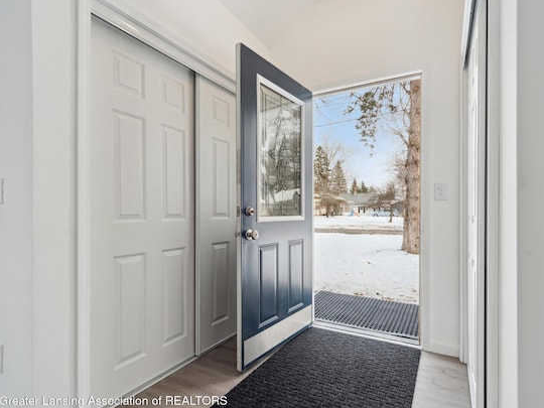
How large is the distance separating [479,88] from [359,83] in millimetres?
1311

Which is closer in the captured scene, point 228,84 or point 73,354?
point 73,354

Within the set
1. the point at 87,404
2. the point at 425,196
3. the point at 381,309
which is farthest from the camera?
the point at 381,309

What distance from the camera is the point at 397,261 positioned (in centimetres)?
358

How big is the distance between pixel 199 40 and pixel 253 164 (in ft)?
3.03

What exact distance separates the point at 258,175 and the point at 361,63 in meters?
1.27

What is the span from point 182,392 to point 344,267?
8.68 ft

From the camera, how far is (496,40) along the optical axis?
0.77m

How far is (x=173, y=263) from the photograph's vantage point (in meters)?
1.89

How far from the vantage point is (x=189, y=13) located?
192cm

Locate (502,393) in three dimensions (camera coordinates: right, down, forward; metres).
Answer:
(0.59, 0.48, 0.71)

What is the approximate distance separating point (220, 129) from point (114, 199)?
94cm

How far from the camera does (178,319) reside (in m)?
1.92

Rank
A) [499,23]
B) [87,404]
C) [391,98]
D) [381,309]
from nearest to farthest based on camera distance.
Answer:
[499,23] → [87,404] → [381,309] → [391,98]

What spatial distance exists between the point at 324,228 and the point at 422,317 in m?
2.09

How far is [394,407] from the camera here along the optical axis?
1431 millimetres

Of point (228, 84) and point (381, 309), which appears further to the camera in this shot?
point (381, 309)

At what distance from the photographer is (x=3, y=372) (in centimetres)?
131

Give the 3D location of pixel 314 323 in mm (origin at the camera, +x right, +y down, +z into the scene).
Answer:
(383, 1055, 2548)

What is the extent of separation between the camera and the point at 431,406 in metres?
1.44

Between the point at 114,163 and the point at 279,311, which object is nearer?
the point at 114,163

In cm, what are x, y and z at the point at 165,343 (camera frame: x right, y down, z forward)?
(-65, 86, 184)

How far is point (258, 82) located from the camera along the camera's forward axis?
1.96 meters
